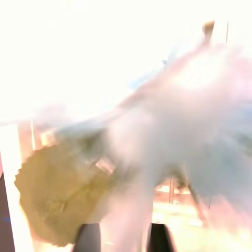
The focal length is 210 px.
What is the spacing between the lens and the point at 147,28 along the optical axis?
0.810ft

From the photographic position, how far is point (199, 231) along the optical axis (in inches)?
11.14

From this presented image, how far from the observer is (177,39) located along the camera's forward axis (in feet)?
0.79

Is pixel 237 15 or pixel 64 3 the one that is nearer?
pixel 237 15

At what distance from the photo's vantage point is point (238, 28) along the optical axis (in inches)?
8.83

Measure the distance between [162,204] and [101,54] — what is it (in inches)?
8.64

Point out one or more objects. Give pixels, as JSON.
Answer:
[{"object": "blurred blue flower", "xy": [199, 117]}]

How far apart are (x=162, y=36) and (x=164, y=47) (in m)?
0.01

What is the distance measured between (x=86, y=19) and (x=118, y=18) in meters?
0.04

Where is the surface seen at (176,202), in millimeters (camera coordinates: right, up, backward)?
(69, -106, -282)

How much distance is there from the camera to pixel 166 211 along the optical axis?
11.40 inches

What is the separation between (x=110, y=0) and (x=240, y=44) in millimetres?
158

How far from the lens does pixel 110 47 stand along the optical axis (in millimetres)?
256

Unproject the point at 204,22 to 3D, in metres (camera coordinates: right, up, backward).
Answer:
(0.088, 0.116, -0.231)

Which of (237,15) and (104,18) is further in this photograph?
(104,18)

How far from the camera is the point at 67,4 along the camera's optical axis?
0.855 feet

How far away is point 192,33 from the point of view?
234 millimetres
